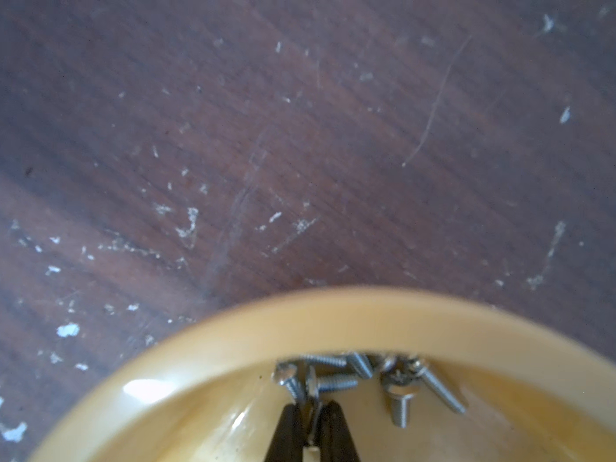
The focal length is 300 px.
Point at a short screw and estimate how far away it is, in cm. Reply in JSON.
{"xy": [286, 370], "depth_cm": 9.7}
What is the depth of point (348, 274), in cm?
9.5
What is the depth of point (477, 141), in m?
0.091
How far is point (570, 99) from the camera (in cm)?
8.9
